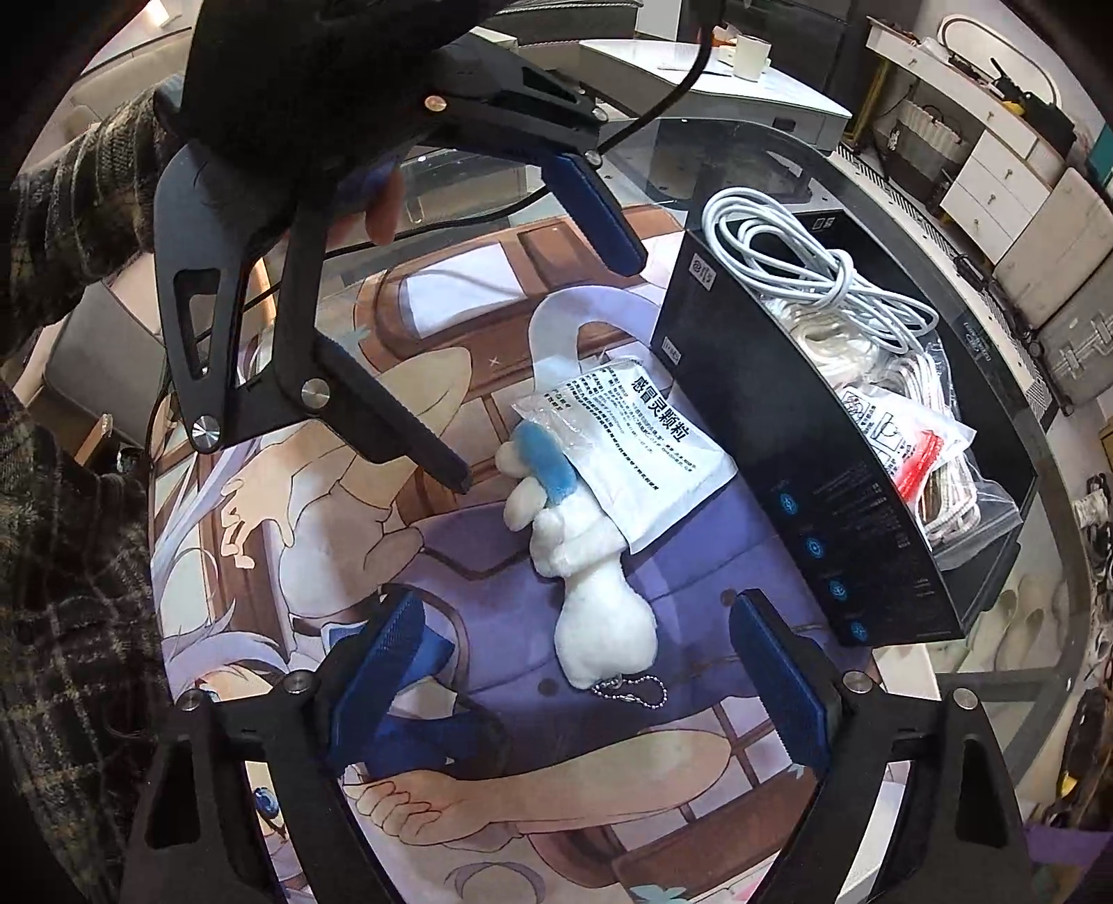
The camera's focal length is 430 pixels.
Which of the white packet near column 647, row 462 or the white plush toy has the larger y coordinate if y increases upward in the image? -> the white packet
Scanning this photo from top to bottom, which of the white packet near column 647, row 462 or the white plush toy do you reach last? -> the white plush toy
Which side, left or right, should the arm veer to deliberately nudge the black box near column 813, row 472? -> right
